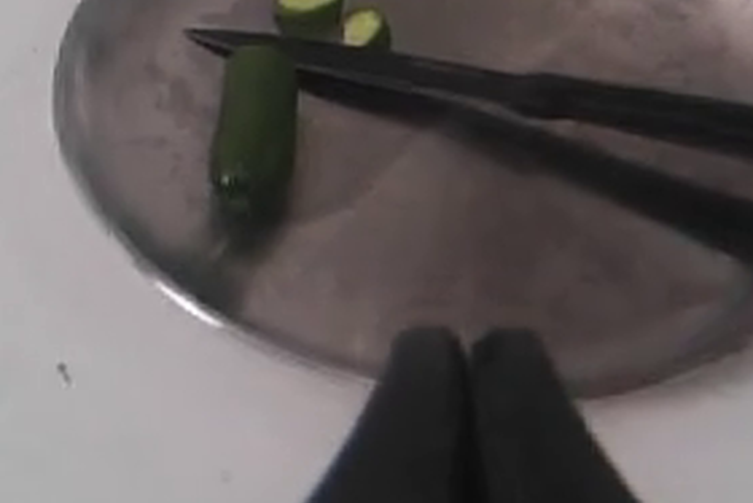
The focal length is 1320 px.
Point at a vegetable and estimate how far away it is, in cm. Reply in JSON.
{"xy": [254, 138], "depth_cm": 39.5}
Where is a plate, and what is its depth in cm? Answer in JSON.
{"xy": [649, 254], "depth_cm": 40.3}
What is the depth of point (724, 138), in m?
0.42
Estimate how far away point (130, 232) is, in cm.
37.2
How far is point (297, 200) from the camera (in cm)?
40.1
